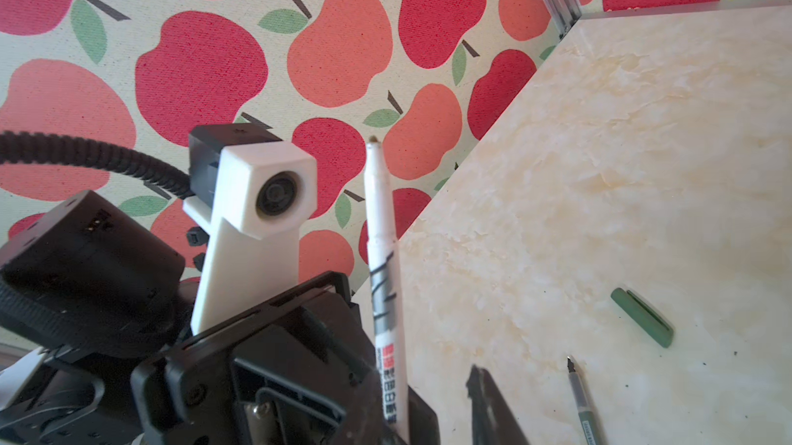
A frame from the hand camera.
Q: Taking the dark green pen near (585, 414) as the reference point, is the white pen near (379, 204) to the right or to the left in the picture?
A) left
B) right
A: A) left
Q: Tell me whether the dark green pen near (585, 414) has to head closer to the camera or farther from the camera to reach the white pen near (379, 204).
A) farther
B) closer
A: B) closer
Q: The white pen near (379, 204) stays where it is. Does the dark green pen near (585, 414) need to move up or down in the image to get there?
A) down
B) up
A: B) up
